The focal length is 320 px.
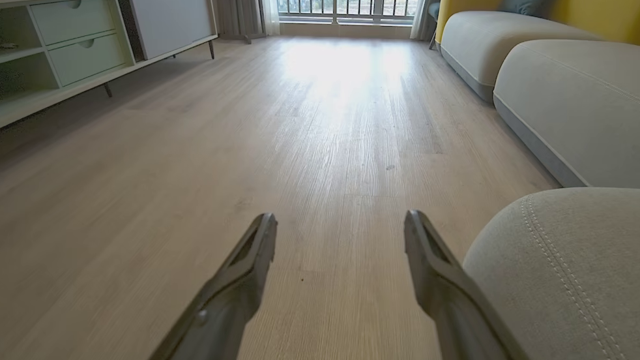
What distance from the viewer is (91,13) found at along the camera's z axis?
1.353 meters

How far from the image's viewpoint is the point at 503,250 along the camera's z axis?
342mm

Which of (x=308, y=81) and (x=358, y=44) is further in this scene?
(x=358, y=44)

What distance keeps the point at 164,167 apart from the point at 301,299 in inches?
28.49

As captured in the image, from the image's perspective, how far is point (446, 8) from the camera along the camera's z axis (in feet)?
7.704

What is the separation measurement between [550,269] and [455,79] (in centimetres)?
189.8

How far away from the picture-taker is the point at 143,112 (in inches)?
60.82

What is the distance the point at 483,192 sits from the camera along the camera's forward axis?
3.096 ft

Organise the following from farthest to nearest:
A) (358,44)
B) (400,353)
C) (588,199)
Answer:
(358,44)
(400,353)
(588,199)

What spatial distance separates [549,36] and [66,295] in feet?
6.056

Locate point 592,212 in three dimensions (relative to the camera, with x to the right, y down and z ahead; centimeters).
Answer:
(27.1, 3.3, 30.3)

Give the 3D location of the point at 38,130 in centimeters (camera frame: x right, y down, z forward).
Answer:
(-120.8, -21.4, 140.3)

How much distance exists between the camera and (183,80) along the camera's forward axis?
6.568ft

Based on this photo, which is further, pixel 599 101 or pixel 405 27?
pixel 405 27

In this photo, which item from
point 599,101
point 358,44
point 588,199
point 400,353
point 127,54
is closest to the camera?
point 588,199

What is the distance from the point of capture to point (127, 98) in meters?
1.732

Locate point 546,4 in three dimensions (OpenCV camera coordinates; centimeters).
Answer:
(135.1, -104.9, 178.7)

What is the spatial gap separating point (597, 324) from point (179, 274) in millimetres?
720

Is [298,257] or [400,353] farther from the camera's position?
[298,257]

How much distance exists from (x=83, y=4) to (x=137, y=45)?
320 millimetres

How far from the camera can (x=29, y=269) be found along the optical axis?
2.456 feet

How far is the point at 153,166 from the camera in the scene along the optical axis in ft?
3.682

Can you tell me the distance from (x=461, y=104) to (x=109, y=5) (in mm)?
1703
